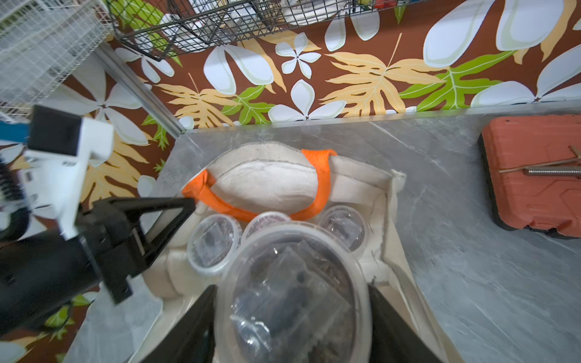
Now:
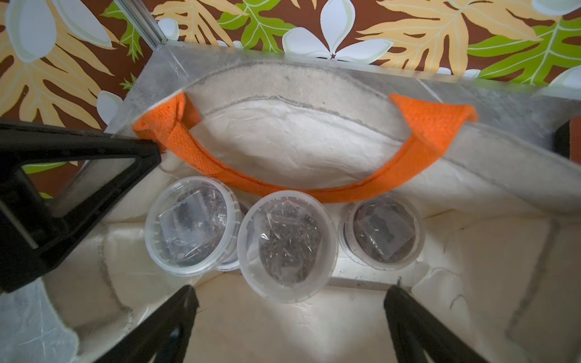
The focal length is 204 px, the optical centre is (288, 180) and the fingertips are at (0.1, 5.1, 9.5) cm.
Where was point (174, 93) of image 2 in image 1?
[201, 170]
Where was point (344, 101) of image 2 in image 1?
[288, 155]
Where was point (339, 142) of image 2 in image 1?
[294, 177]
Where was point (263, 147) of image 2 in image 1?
[255, 190]
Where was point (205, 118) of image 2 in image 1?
[218, 179]
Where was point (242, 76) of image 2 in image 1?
[235, 154]
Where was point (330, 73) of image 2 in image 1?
[276, 143]
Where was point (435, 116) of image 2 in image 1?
[317, 156]
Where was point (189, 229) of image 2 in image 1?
[213, 246]
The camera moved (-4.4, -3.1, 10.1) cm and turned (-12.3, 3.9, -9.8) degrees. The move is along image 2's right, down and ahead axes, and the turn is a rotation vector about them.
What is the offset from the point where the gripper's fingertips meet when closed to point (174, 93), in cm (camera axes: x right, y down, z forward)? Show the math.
Match in image 1: (201, 170)
Lens distortion: small, but non-square pixels can throw off triangulation
Depth ~ 12.8 cm
Right of the camera ~ -7.2 cm
Down from the camera ~ -5.1 cm
Offset = (right, down, depth) - fingertips = (-7.2, -5.1, 12.8) - (0.1, 5.1, 9.5) = (-7.3, -10.2, 3.3) cm
Is that point where the fingertips would close? no
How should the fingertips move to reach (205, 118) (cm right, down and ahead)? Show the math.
Match in image 1: (218, 179)
Lens distortion: small
Without the rotation = (218, 179) rotated by (12.3, -3.9, 9.8) degrees = (205, 120)
Parallax in y = 120 - 118 = 2 px, too small to triangulate
Depth ~ 14.8 cm
Right of the camera ~ -6.0 cm
Down from the camera ~ -4.2 cm
Offset = (right, down, depth) - fingertips = (-6.0, -4.2, 14.8) - (0.1, 5.1, 9.5) = (-6.1, -9.3, 5.3) cm
Is that point where the fingertips would close? no
